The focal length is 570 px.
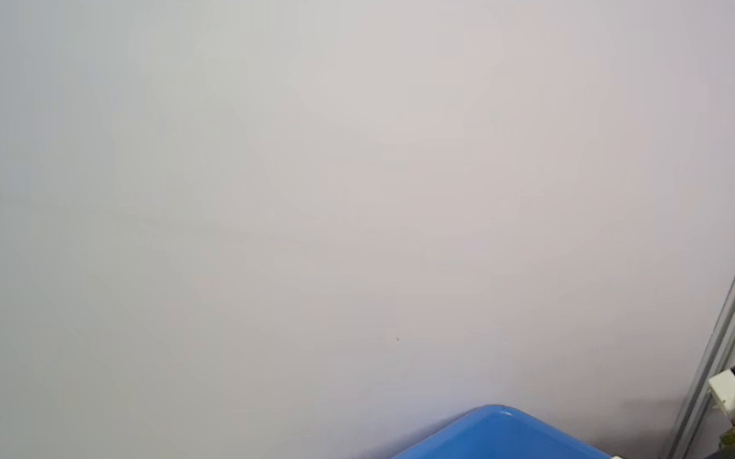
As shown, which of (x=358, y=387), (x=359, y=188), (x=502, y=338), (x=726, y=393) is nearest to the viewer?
(x=726, y=393)

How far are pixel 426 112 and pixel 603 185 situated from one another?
0.243 m

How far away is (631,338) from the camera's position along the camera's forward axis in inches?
28.84

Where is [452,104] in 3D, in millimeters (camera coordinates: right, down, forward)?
(85, -106, 563)

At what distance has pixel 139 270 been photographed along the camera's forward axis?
513 mm

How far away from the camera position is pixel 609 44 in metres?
0.602

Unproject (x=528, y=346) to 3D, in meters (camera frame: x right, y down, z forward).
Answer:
(0.201, 0.137, 0.674)

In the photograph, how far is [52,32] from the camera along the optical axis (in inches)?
17.98

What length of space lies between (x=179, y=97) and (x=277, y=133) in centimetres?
7.8

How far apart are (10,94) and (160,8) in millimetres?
119

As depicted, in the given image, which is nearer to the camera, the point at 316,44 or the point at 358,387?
the point at 316,44

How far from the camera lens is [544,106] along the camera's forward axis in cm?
59.6

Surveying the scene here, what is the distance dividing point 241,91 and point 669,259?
0.560 meters

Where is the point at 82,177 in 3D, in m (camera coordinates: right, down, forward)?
(-0.216, -0.032, 0.483)

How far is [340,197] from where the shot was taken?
1.809 feet

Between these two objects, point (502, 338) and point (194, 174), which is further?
point (502, 338)

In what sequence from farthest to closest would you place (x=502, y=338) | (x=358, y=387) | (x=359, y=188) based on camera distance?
1. (x=502, y=338)
2. (x=358, y=387)
3. (x=359, y=188)

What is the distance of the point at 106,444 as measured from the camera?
54.0cm

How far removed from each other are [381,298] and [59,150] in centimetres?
29.7

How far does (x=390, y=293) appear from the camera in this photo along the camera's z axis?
1.947 ft

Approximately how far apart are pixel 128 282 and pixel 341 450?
0.277 m

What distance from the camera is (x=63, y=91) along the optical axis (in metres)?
0.467

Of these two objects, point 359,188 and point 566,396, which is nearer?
point 359,188
